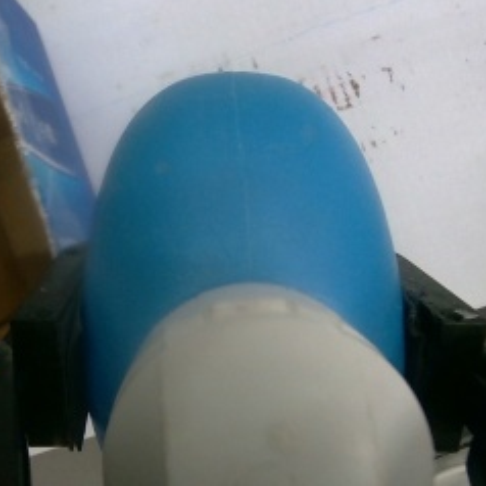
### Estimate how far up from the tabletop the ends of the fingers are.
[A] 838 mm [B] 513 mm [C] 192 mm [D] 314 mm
D

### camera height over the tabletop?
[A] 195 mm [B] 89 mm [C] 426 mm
C

